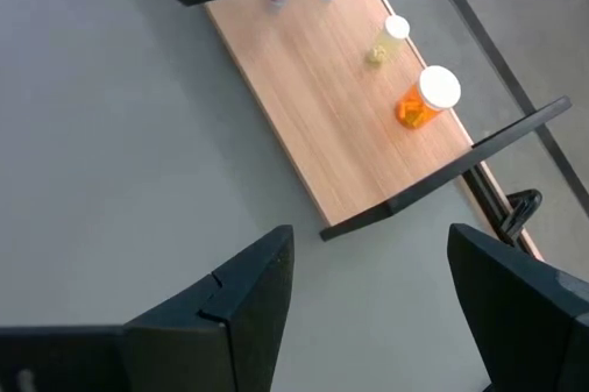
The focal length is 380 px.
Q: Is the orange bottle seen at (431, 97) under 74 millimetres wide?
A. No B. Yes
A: B
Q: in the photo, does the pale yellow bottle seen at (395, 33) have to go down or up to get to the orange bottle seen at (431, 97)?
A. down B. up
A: A
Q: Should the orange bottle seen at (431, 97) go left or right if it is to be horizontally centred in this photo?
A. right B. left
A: B
